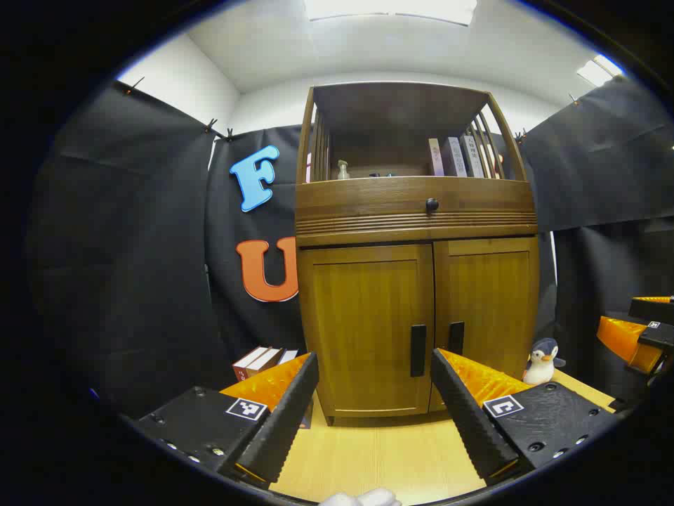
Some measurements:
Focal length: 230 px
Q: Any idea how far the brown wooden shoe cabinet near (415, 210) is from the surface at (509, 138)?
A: Somewhere around 0.387 metres.
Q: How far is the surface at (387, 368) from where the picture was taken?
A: It's 0.418 metres away.
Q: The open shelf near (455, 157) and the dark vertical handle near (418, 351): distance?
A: Close to 0.641 metres.
